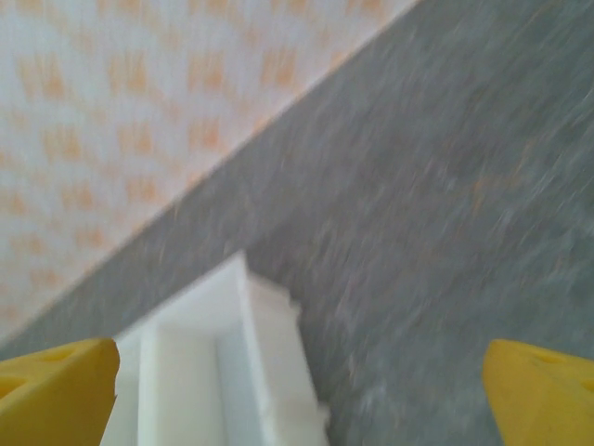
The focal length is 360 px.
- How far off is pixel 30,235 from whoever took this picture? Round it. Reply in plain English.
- Pixel 30,235 sits 0.59m from the camera.
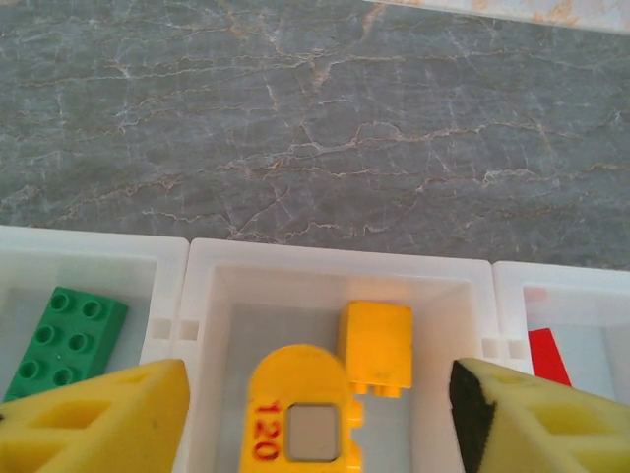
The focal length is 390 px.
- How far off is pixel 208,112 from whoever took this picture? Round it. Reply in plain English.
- Pixel 208,112 sits 0.26m from the camera.
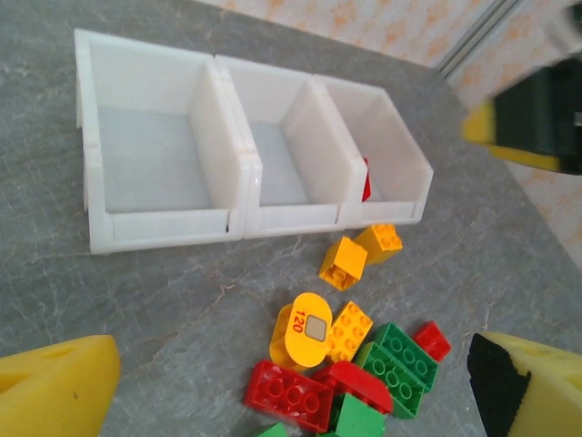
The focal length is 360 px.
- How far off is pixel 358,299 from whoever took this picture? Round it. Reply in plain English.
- Pixel 358,299 sits 0.38m from the camera.
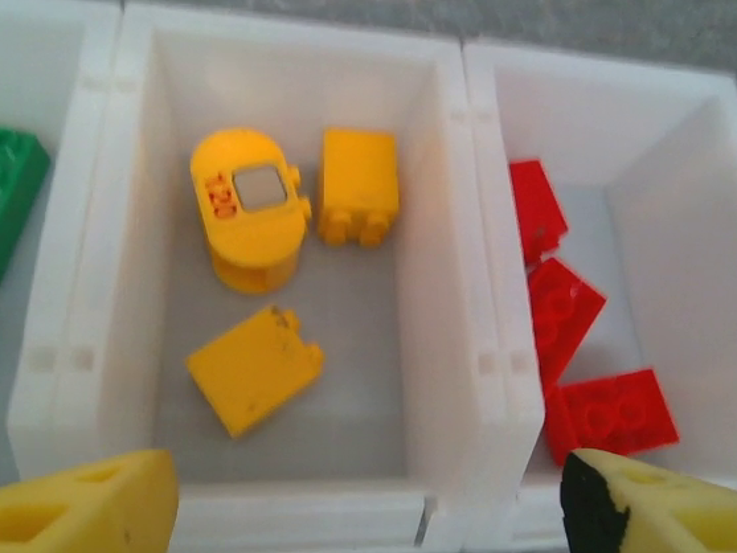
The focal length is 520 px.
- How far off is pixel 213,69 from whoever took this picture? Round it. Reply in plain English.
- Pixel 213,69 sits 0.19m from the camera.
